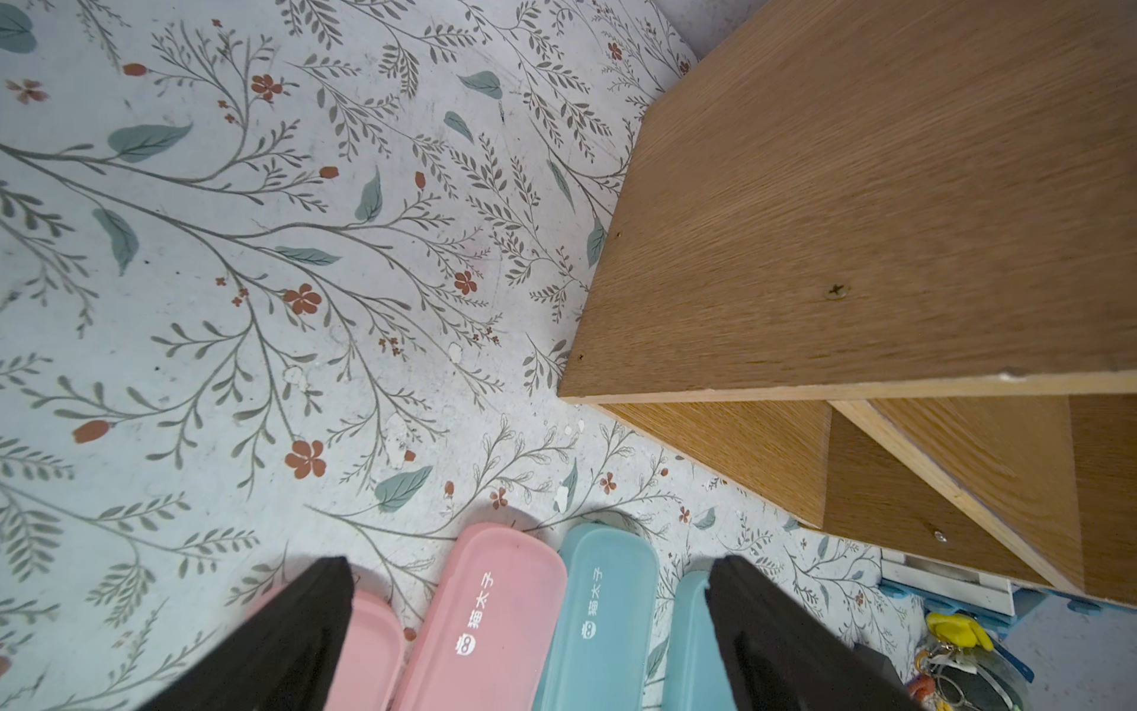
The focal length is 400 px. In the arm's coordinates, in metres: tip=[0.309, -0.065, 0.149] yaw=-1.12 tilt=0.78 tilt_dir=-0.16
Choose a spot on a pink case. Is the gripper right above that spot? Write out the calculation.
Pink case: pixel (475, 668)
Spot straight below the gripper: (413, 484)
Gap right in the image ≈ 0.032 m
Gap up in the image ≈ -0.086 m
Image right, in the arm's axes = (cos(yaw), sin(yaw)) = (cos(-1.12), sin(-1.12)) = (0.436, -0.900)
Image up, in the arm's axes = (-sin(yaw), cos(yaw)) = (0.900, 0.436)
Move = gap right × image right + gap up × image up = 0.032 × (0.436, -0.900) + (-0.086) × (0.900, 0.436) = (-0.063, -0.066) m
New position = tip + move = (0.309, -0.065) + (-0.063, -0.066) = (0.246, -0.131) m
Length of the move = √((-0.063)² + (-0.066)²) = 0.091 m
Lined up (within 0.02 m)? 0.091 ≥ 0.02, so no
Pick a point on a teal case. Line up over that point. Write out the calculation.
Teal case: pixel (597, 653)
Spot straight below the gripper: (413, 484)
Gap right in the image ≈ 0.110 m
Gap up in the image ≈ -0.100 m
Image right, in the arm's axes = (cos(yaw), sin(yaw)) = (cos(-1.12), sin(-1.12)) = (0.436, -0.900)
Image up, in the arm's axes = (-sin(yaw), cos(yaw)) = (0.900, 0.436)
Move = gap right × image right + gap up × image up = 0.110 × (0.436, -0.900) + (-0.100) × (0.900, 0.436) = (-0.042, -0.143) m
New position = tip + move = (0.309, -0.065) + (-0.042, -0.143) = (0.267, -0.208) m
Length of the move = √((-0.042)² + (-0.143)²) = 0.149 m
Lined up to begin with (within 0.02 m)? 0.149 ≥ 0.02, so no
